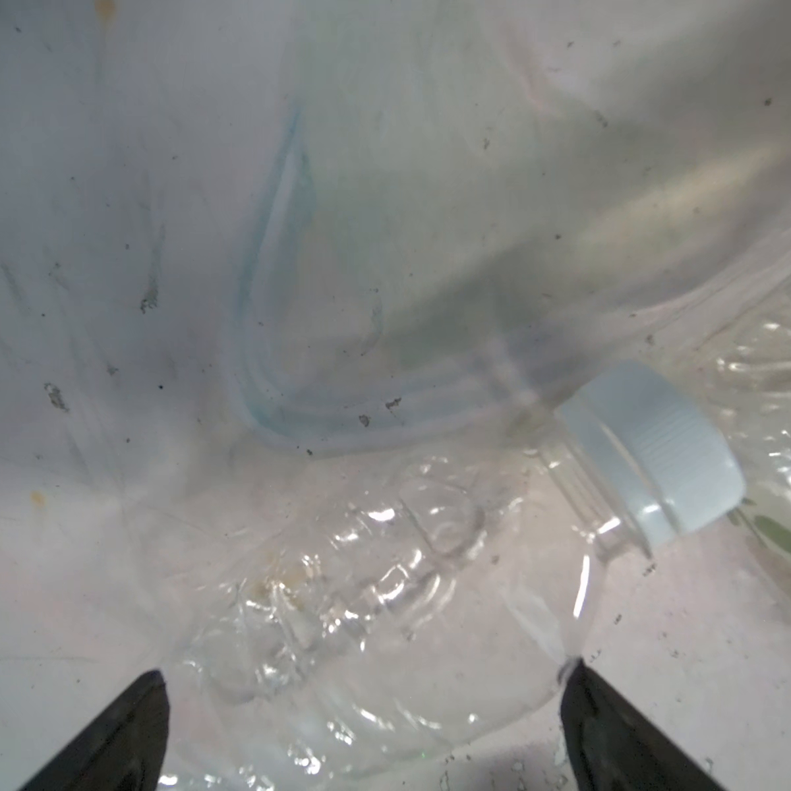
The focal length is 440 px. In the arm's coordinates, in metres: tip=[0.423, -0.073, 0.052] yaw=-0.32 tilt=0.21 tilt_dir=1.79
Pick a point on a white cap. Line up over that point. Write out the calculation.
White cap: pixel (654, 446)
Spot straight below the gripper: (374, 567)
Gap right in the picture ≈ 0.053 m
Gap up in the picture ≈ 0.051 m
Picture right, in the arm's axes = (cos(yaw), sin(yaw)) = (cos(-0.32), sin(-0.32)) = (0.949, -0.315)
Picture up, in the arm's axes = (-sin(yaw), cos(yaw)) = (0.315, 0.949)
Move = gap right × picture right + gap up × picture up = 0.053 × (0.949, -0.315) + 0.051 × (0.315, 0.949) = (0.066, 0.032) m
Target = tip + move = (0.423, -0.073) + (0.066, 0.032) = (0.489, -0.041) m
Distance to move = √(0.066² + 0.032²) = 0.073 m
Already lined up (within 0.02 m)? 0.073 ≥ 0.02, so no
